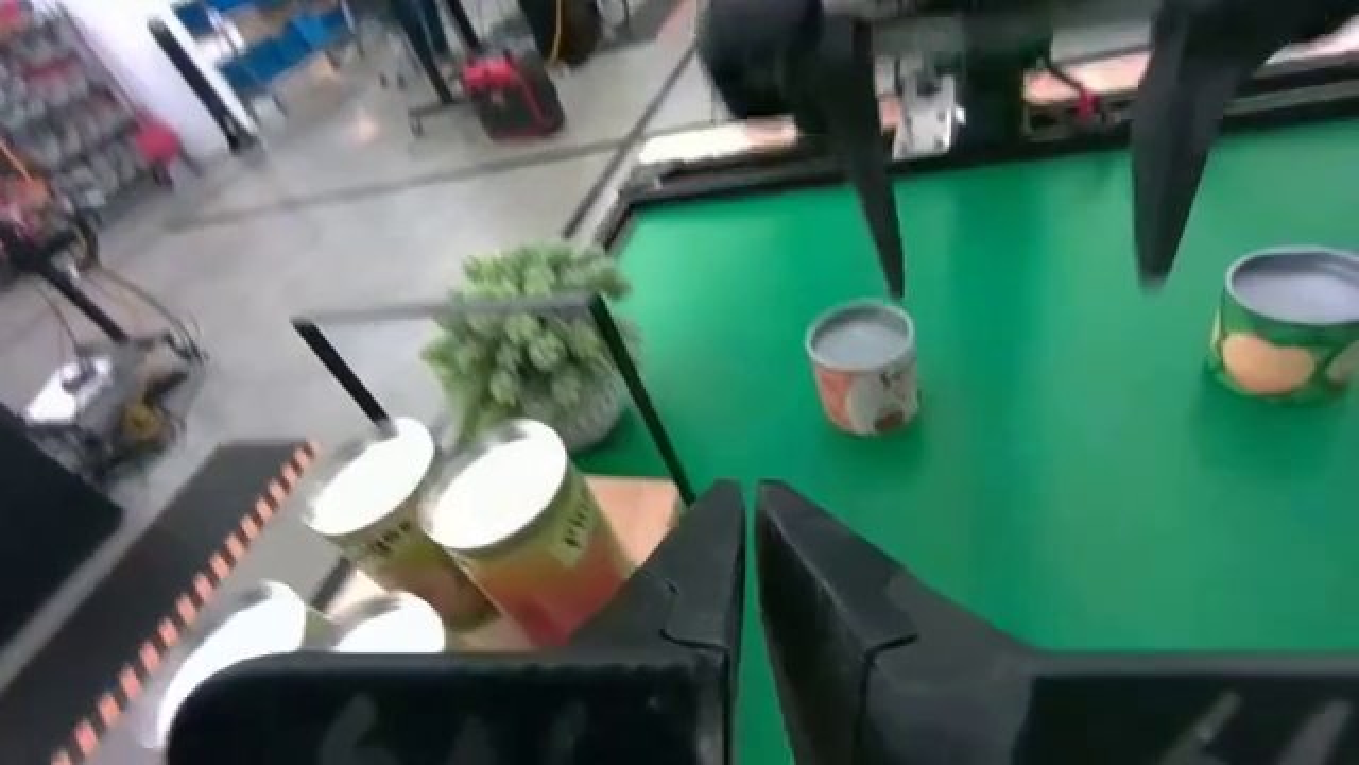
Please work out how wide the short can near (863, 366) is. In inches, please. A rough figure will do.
2in
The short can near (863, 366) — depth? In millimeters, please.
402mm
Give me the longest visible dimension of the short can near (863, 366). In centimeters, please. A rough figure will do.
8cm
